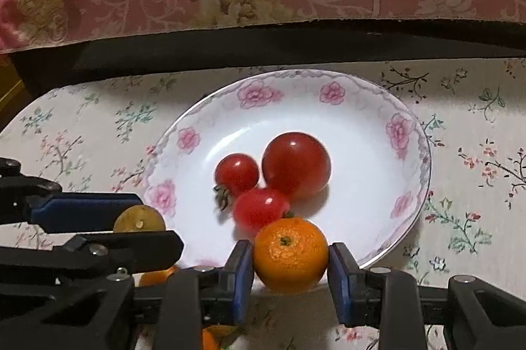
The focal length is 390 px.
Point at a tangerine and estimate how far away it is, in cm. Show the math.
Position in the image: (290, 255)
Edge pixels: (290, 217), (290, 294)
Apparent size = 294 - 217 = 77 px
Physical size: about 3.0 cm
Depth = focal length * physical size / apparent size = 390 * 3.0 / 77 = 15.2 cm
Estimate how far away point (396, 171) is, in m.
0.241
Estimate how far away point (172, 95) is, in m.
0.363
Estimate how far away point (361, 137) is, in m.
0.274
